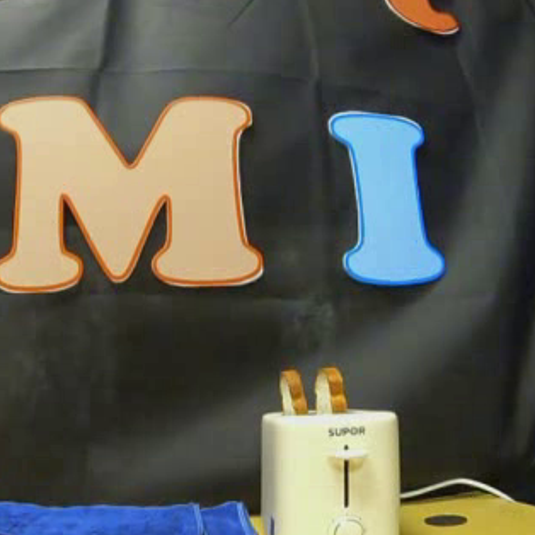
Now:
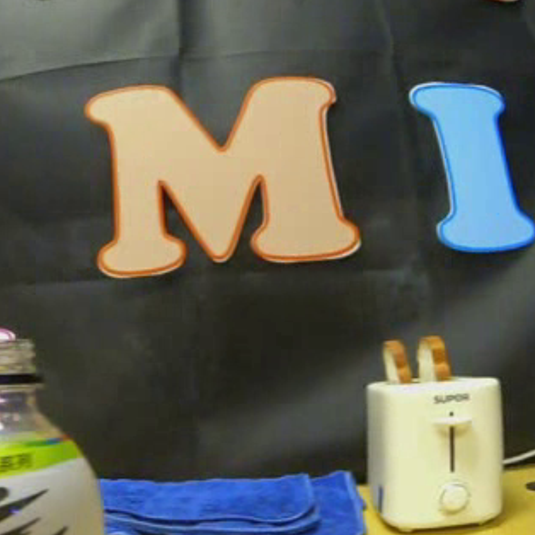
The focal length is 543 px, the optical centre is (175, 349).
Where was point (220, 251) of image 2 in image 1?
[119, 271]
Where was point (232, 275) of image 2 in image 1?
[130, 296]
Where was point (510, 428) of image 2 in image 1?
[407, 463]
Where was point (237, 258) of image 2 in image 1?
[136, 279]
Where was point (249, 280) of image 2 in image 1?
[147, 302]
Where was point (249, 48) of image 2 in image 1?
[172, 65]
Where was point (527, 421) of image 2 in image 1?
[425, 456]
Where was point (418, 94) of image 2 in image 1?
[336, 122]
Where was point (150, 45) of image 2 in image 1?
[72, 56]
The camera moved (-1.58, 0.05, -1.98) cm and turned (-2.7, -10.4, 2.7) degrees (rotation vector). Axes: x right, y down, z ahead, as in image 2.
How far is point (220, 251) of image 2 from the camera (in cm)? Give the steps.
Match in image 1: (119, 271)
Lens distortion: too large to triangulate
Estimated depth ≈ 73.9 cm
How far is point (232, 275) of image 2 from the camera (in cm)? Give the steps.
Match in image 1: (130, 296)
Lens distortion: too large to triangulate
Estimated depth ≈ 74.0 cm
